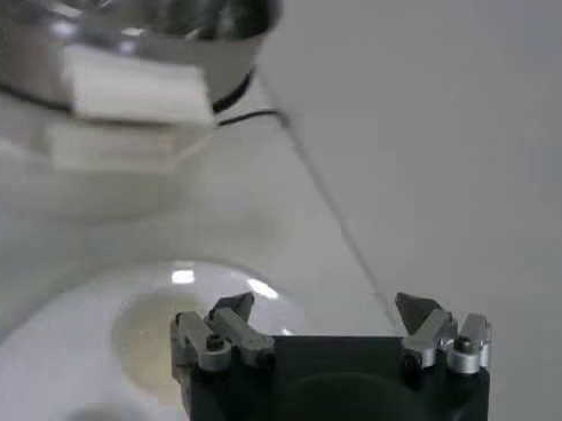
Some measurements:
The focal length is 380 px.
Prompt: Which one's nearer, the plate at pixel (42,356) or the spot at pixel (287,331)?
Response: the plate at pixel (42,356)

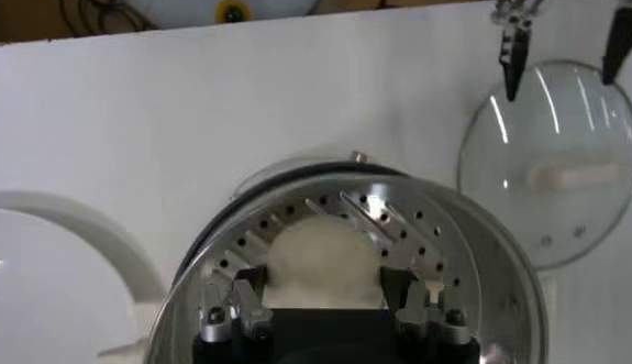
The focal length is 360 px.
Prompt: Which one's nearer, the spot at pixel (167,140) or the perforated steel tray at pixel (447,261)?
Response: the perforated steel tray at pixel (447,261)

